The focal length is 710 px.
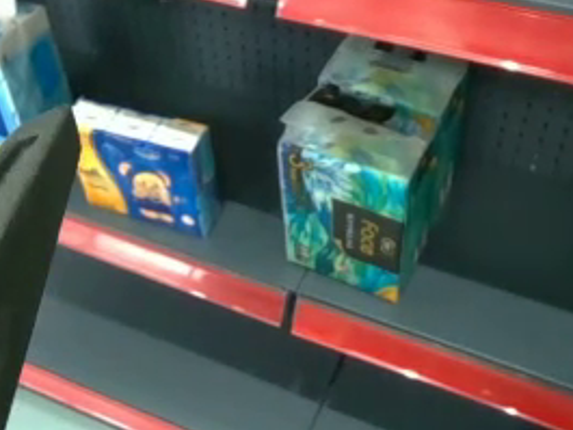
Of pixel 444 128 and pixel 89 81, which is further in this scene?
pixel 89 81

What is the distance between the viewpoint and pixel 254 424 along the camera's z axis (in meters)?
0.969

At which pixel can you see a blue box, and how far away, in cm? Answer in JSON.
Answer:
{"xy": [141, 167], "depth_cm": 71.9}

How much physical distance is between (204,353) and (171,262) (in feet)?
1.011

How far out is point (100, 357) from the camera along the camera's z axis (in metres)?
1.021

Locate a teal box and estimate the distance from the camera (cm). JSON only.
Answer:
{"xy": [364, 171], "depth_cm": 60.9}

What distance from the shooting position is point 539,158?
814mm

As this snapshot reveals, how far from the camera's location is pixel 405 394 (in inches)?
39.51

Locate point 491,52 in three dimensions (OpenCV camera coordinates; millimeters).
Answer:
(126, -101, 431)

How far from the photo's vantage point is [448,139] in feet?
2.319

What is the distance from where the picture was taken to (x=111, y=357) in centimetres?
102.1

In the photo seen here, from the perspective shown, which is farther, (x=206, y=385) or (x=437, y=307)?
(x=206, y=385)

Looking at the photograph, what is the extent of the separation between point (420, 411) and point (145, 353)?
0.395 meters

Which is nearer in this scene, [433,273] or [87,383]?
[433,273]

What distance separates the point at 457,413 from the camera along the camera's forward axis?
3.243 feet

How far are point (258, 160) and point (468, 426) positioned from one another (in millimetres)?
471

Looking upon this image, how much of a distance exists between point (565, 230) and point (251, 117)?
39.7 cm

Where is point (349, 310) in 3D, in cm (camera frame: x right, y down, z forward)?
(6.0, 9.5, 71.5)

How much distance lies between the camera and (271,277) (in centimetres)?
74.1
